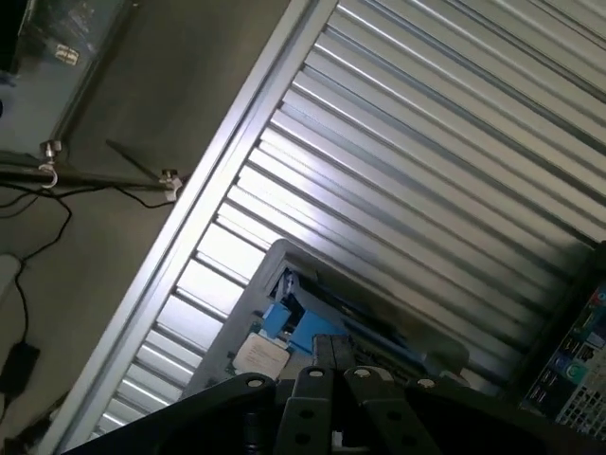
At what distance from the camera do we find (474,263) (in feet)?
1.15

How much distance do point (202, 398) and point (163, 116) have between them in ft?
3.85

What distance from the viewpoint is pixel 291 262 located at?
322 millimetres

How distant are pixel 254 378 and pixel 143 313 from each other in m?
0.28

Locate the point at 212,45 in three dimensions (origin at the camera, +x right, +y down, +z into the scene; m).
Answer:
(-0.271, -0.562, 1.114)

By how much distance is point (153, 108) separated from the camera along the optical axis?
44.26 inches

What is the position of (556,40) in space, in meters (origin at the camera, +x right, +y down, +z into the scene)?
(0.232, -0.175, 0.337)

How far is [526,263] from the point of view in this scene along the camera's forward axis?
350mm

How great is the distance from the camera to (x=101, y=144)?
1130 mm

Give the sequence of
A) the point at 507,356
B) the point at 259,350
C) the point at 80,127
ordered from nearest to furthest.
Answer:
the point at 259,350 → the point at 507,356 → the point at 80,127

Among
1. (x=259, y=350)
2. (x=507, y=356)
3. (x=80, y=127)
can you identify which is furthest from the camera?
(x=80, y=127)

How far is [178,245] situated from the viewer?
0.35 m

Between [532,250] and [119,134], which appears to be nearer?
[532,250]

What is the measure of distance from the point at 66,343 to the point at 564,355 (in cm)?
130.5

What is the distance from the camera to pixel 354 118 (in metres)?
0.34

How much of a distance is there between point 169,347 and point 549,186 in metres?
0.39

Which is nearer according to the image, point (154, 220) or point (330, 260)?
point (330, 260)

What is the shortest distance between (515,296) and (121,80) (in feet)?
3.92

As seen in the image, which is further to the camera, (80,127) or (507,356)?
(80,127)

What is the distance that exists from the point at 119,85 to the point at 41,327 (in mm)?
790

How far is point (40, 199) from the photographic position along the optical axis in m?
1.14

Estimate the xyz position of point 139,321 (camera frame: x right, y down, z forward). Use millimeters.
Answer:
(-154, 85, 351)

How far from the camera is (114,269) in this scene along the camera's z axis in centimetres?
114.9
